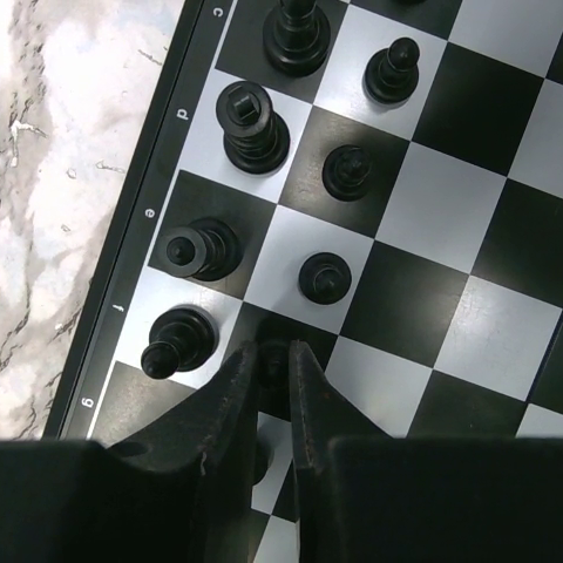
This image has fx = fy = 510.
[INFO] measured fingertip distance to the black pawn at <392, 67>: 86 millimeters.
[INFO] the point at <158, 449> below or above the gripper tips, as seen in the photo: Below.
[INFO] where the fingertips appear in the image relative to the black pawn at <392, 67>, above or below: Below.
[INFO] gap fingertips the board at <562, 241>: 95 millimeters.
